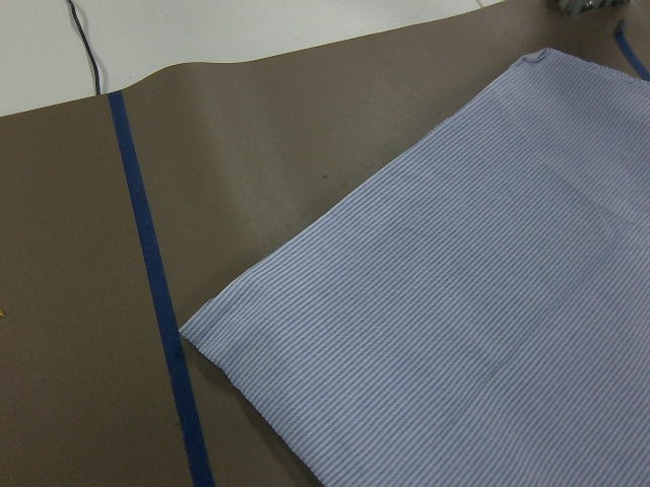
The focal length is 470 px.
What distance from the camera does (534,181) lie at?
32.6cm

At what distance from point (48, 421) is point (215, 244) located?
5.10 inches

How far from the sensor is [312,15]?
0.53 meters

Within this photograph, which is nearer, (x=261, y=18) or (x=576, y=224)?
(x=576, y=224)

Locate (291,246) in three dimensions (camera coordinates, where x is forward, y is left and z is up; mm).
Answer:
(286, 20, 0)

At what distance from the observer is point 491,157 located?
0.33 m

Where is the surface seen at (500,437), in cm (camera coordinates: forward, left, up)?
(25.1, -9.3, -10.2)

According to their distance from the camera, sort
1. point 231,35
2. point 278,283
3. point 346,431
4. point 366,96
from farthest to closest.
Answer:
point 231,35, point 366,96, point 278,283, point 346,431

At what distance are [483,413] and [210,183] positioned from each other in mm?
216

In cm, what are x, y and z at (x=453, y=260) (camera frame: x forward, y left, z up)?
(29.4, -7.9, -0.9)

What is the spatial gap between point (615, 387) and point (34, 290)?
0.34 metres

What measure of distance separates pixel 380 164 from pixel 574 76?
0.590 feet

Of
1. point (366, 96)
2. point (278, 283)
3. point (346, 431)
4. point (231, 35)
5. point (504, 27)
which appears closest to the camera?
point (346, 431)

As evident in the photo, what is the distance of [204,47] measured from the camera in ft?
1.65

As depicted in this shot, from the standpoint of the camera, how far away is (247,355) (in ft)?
0.86

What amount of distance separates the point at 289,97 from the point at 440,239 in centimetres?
15.1

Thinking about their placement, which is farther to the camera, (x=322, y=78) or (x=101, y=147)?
(x=322, y=78)

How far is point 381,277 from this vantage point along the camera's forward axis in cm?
28.7

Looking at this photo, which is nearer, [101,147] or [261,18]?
[101,147]

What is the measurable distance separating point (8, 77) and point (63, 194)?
26.7cm

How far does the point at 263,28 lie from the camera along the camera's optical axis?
519 millimetres

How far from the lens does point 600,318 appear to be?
28.3cm

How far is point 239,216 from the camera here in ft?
0.99
